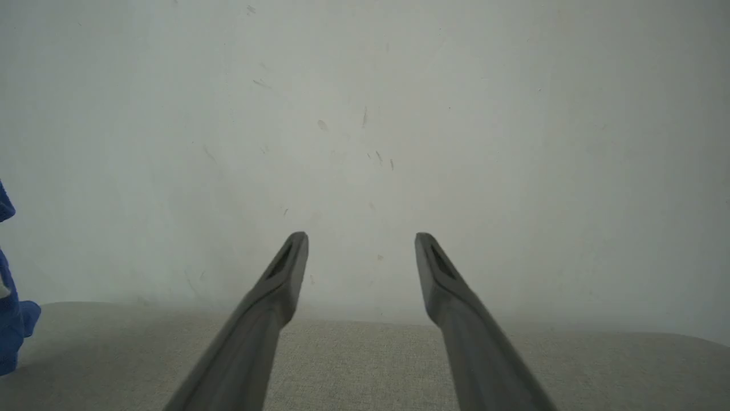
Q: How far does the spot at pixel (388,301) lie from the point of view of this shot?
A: 479 mm or so.
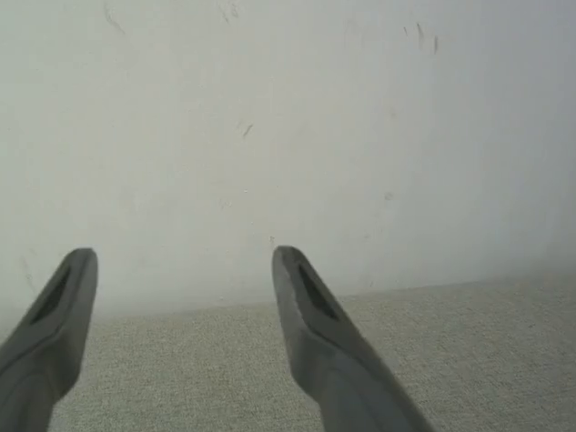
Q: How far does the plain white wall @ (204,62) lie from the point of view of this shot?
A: 390 mm or so.
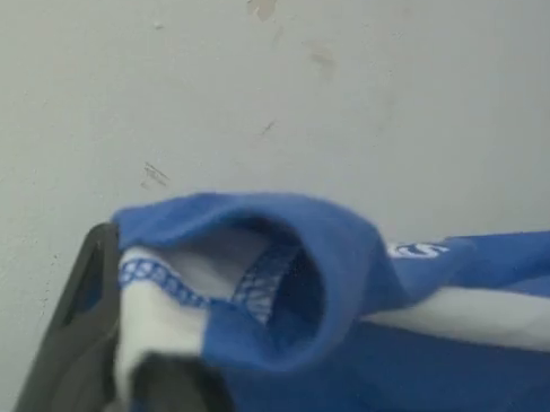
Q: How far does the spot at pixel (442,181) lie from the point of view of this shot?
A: 370 mm or so.
